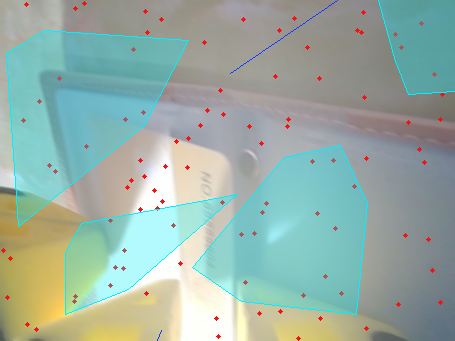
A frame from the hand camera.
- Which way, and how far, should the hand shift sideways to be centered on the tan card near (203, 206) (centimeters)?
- 0.1 centimeters left.
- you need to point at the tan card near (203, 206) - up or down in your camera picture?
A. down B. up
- B
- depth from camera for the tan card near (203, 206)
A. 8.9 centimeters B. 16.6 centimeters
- A
